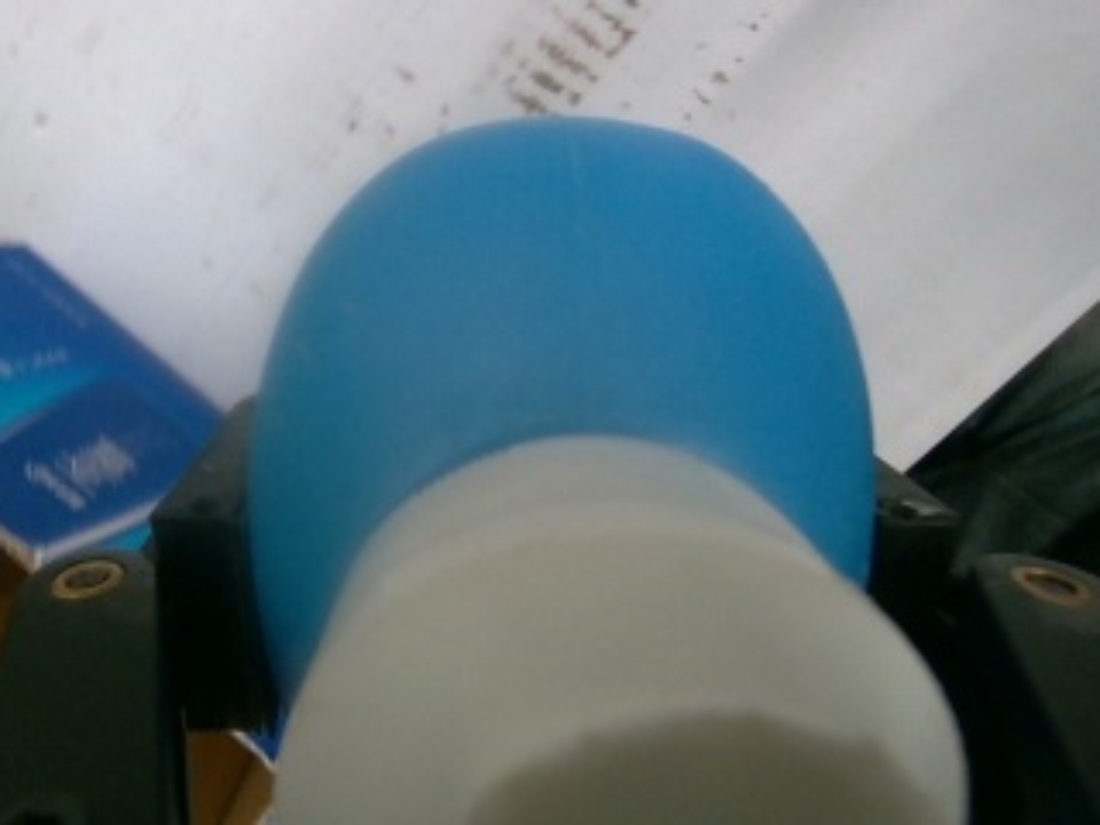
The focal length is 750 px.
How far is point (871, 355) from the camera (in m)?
0.330
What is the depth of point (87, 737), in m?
0.065
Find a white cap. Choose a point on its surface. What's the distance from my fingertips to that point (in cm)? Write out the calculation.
Where the fingertips would meet: pixel (504, 462), depth ≈ 11.4 cm
White cap: pixel (603, 661), depth ≈ 5.4 cm
Ahead = object depth - fingertip depth = 5.4 - 11.4 = -6.0 cm
Right of the fingertips ≈ 0.2 cm
Down from the fingertips ≈ 1.1 cm
Total distance = sqrt(ahead^2 + right^2 + down^2) = sqrt((-6.0)^2 + 0.2^2 + 1.1^2) = 6.1 cm
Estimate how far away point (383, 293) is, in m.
0.089
